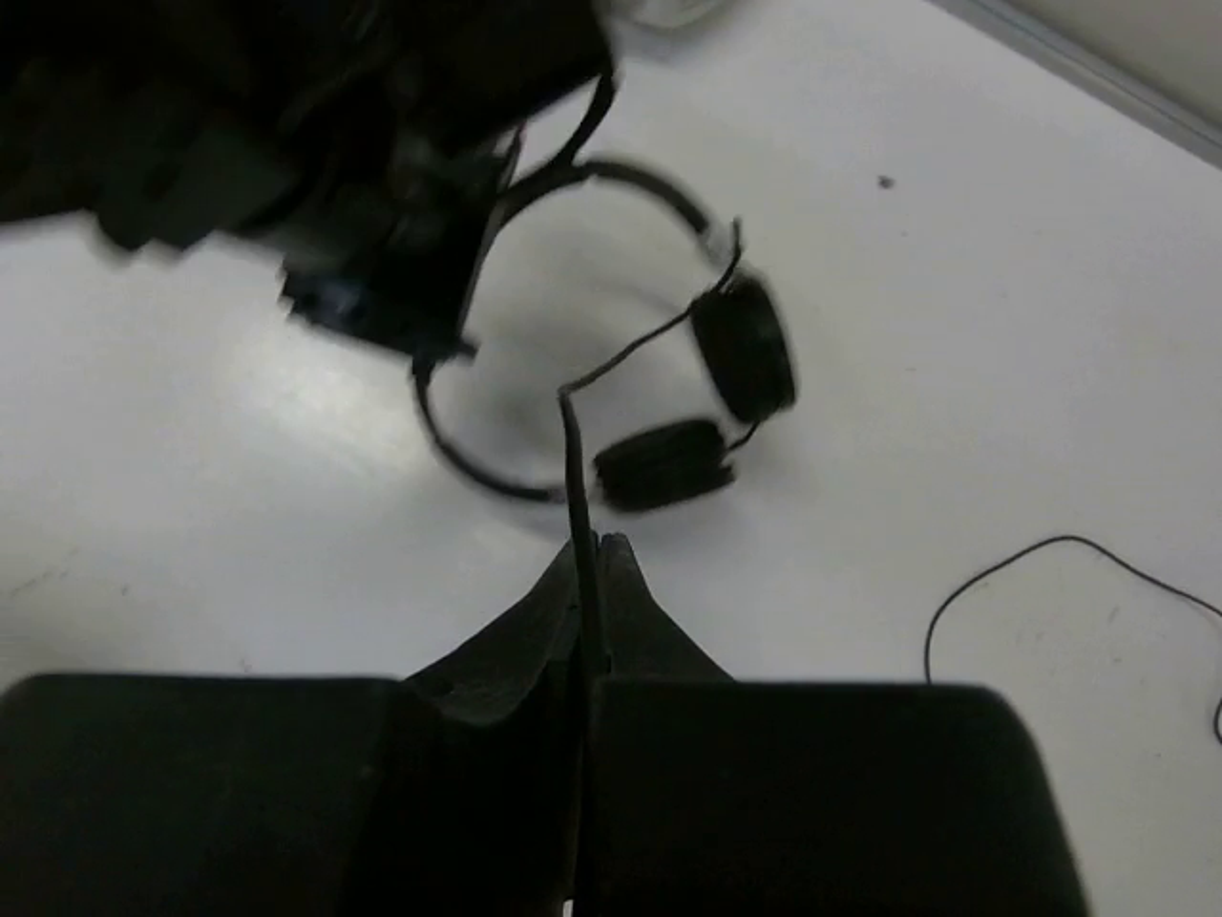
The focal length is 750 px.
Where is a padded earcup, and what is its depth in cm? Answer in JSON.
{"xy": [736, 323], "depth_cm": 34.4}
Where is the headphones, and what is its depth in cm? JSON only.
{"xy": [676, 463], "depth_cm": 38.3}
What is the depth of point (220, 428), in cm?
43.9
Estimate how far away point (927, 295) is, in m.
0.492
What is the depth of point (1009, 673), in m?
0.455
